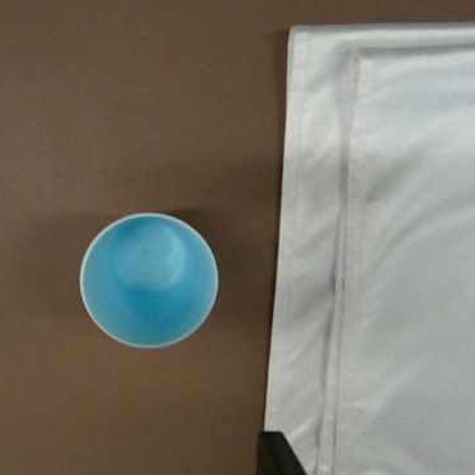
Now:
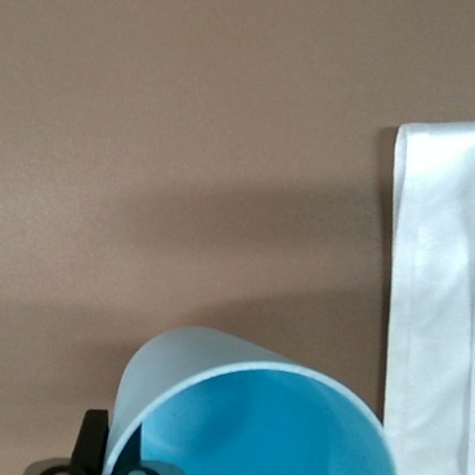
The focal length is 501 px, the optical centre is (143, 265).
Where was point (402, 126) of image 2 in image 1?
[291, 27]
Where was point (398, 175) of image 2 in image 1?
[288, 65]
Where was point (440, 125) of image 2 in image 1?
[319, 27]
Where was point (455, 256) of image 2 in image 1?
[328, 126]
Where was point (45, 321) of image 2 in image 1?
[30, 177]
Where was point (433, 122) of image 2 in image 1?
[314, 25]
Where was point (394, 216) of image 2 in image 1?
[285, 96]
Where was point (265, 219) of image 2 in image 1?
[192, 98]
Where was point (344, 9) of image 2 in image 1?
out of view
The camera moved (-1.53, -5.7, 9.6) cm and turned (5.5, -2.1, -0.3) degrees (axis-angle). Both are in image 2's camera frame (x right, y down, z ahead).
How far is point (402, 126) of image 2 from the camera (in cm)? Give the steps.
In image 1: (291, 27)
Lens distortion: small
With the camera's turn undone = (291, 27) rotated by (-5.5, 2.1, 0.3) degrees = (306, 82)
Shift in x = 306 − 402 = -96 px
Pixels from centre = 306 − 143 = 163 px
Depth = (focal length × move right − pixels from centre × move ahead) / shift = (501 × (-1.53) − 163 × 9.6) / (-96) = (-766.53 − 1564.8) / (-96) = -2331.33 / (-96) = 24.3 cm
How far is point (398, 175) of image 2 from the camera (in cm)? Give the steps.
In image 1: (288, 65)
Lens distortion: small
With the camera's turn undone = (288, 65) rotated by (-5.5, 2.1, 0.3) degrees = (304, 118)
Shift in x = 304 − 398 = -94 px
Pixels from centre = 304 − 143 = 161 px
Depth = (focal length × move right − pixels from centre × move ahead) / shift = (501 × (-1.53) − 161 × 9.6) / (-94) = (-766.53 − 1545.6) / (-94) = -2312.13 / (-94) = 24.6 cm
